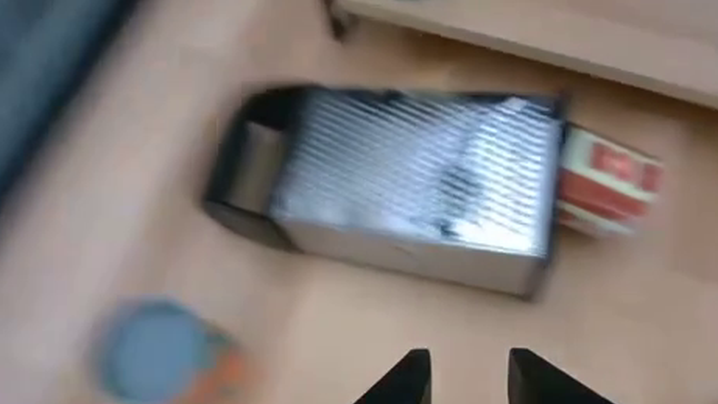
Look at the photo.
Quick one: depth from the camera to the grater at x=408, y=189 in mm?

307

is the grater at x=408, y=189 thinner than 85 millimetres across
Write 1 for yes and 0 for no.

0

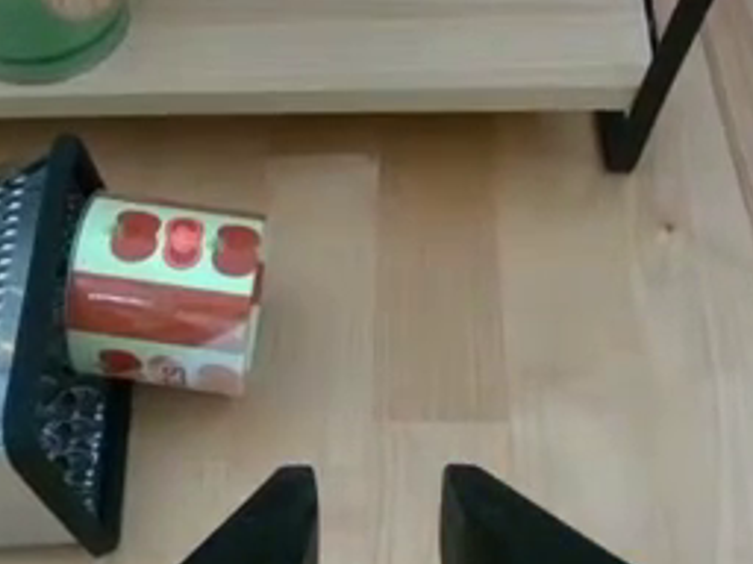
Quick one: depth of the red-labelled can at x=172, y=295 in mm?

297

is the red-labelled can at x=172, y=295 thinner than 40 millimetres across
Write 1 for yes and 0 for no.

0

